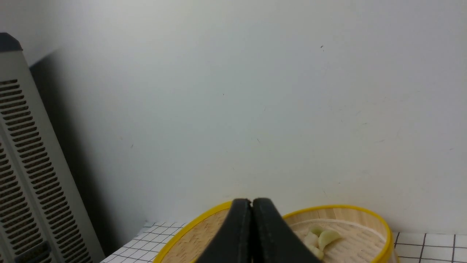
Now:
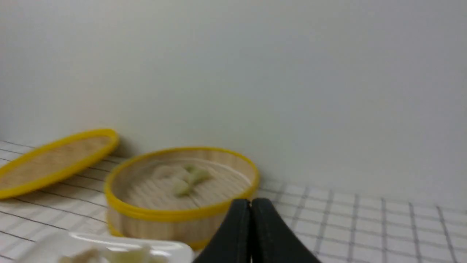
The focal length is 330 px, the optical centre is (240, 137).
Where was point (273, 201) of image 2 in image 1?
[415, 256]
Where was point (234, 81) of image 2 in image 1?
[341, 138]
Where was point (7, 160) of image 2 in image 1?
[163, 243]
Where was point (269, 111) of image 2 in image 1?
[385, 160]
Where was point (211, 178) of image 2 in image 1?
[341, 238]
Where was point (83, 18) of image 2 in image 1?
[200, 115]
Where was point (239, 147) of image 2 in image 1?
[362, 201]
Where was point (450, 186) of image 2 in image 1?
out of view
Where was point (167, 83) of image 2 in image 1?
[278, 153]
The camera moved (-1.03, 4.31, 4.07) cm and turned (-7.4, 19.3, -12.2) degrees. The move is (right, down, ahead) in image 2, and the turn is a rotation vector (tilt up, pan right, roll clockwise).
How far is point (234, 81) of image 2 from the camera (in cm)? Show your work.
In image 1: (341, 138)
Lens distortion: small
Corrected for the turn = (341, 138) rotated by (7.4, -19.3, 12.2) degrees = (230, 105)
Shift in y = 105 - 81 = 24 px
Pixels from centre = 105 - 137 = -32 px
Depth = (focal length * move down - pixels from centre * move ahead) / shift = (330 * 4.31 - (-32) * 4.07) / 24 = (1422.3 - (-130.24)) / 24 = 1552.54 / 24 = 64.7 cm
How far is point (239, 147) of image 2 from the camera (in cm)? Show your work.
In image 1: (362, 201)
Lens distortion: small
Corrected for the turn = (362, 201) rotated by (7.4, -19.3, 12.2) degrees = (235, 166)
Shift in y = 166 - 147 = 19 px
Pixels from centre = 166 - 137 = 29 px
Depth = (focal length * move down - pixels from centre * move ahead) / shift = (330 * 4.31 - 29 * 4.07) / 19 = (1422.3 - 118.03) / 19 = 1304.27 / 19 = 68.6 cm
